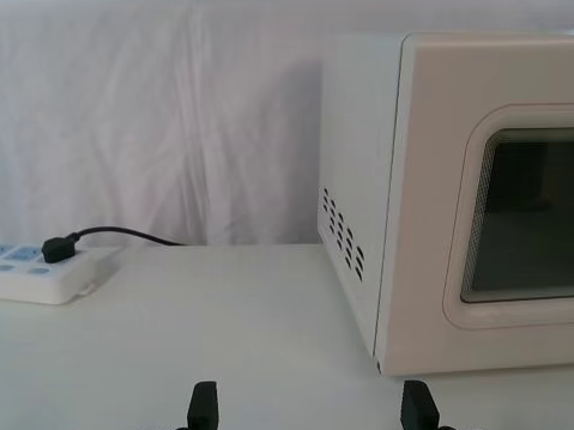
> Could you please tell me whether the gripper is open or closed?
The gripper is open, with its two fingers apart.
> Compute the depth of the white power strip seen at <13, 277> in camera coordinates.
48.2 cm
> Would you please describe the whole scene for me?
A pale microwave with a dark window stands on the right of a white surface, and a white power strip with a black plug in it sits on the left. A light, wrinkled curtain or sheet hangs behind them. Two black gripper fingers show at the bottom edge of the photo.
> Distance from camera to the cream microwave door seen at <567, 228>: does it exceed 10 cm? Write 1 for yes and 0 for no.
1
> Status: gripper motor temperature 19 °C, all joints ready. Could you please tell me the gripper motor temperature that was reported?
19 °C
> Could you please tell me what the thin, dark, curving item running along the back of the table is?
It is a black power cord.
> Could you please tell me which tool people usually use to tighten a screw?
A screwdriver
